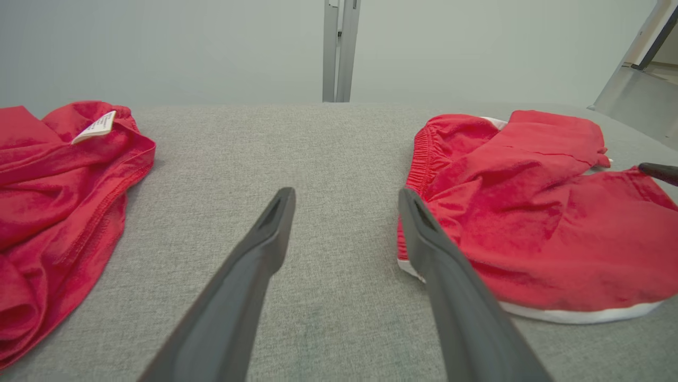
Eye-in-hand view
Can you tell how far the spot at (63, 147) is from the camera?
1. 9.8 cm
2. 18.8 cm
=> 2.
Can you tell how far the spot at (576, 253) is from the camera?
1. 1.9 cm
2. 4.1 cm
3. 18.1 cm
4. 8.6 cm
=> 3.
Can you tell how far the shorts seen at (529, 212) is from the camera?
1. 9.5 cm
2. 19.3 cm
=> 2.
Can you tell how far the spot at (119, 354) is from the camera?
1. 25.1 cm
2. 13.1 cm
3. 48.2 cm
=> 2.
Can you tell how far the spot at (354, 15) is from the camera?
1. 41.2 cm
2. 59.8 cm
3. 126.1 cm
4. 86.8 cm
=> 2.
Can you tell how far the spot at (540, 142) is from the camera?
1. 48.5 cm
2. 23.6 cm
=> 2.
